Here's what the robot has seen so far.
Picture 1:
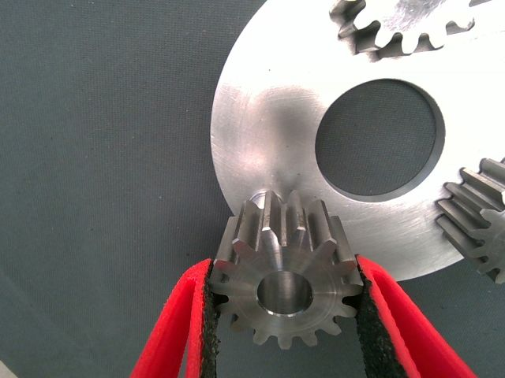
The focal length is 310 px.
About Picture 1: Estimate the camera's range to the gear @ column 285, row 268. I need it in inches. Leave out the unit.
3.2

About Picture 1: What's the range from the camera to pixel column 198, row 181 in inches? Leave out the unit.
5.5

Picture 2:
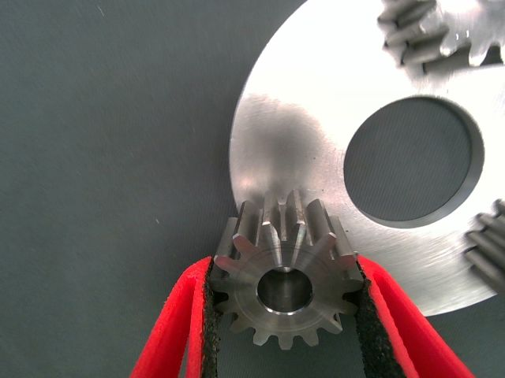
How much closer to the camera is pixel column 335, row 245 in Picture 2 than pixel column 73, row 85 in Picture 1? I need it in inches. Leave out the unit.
1.8

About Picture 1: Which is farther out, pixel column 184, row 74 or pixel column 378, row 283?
pixel column 184, row 74

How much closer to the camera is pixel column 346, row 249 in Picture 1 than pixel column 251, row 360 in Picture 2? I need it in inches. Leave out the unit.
2.9

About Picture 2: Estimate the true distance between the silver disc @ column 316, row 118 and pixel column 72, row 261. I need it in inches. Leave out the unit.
5.1

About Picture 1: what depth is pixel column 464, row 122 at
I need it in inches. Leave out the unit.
4.4

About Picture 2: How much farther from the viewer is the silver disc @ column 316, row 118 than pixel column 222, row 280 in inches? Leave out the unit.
0.9

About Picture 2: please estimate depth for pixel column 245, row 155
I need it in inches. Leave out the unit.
4.4

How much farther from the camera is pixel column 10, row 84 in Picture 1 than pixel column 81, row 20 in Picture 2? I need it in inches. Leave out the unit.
0.8

